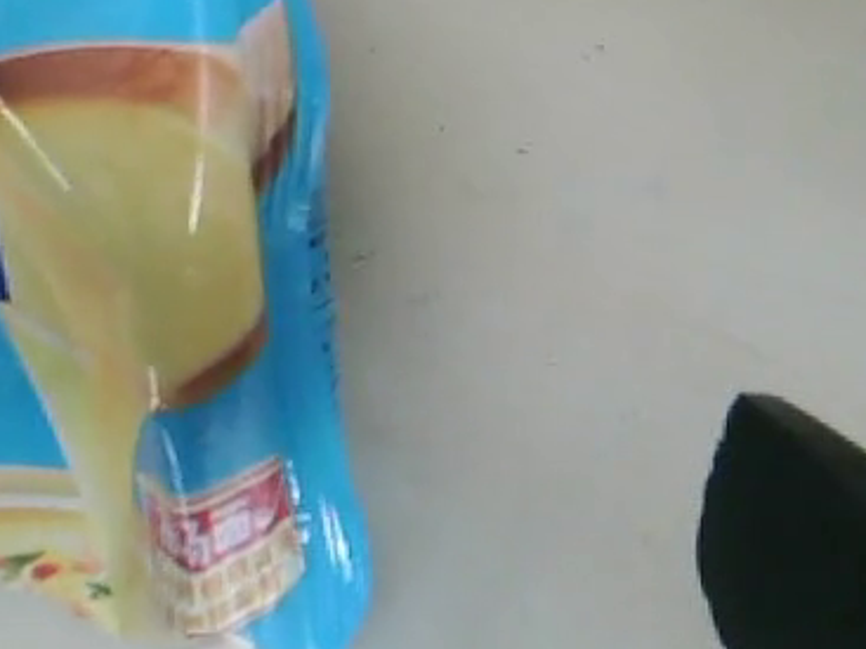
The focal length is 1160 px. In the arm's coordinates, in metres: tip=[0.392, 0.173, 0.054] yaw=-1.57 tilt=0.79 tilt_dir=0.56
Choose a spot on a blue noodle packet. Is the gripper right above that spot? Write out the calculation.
Blue noodle packet: at (10, 189)
Going straight down, the gripper lands at: (475, 488)
Gap right in the image ~ -0.039 m
Gap up in the image ~ 0.034 m
Image right, in the arm's axes = (cos(yaw), sin(yaw)) = (cos(-1.57), sin(-1.57)) = (0.001, -1.000)
Image up, in the arm's axes = (-sin(yaw), cos(yaw)) = (1.000, 0.001)
Move = gap right * image right + gap up * image up = -0.039 * (0.001, -1.000) + 0.034 * (1.000, 0.001) = (0.034, 0.039) m
New position = tip + move = (0.392, 0.173) + (0.034, 0.039) = (0.426, 0.212) m
Distance to move = sqrt(0.034**2 + 0.039**2) = 0.052 m
Lined up (within 0.02 m)? 0.052 >= 0.02, so no
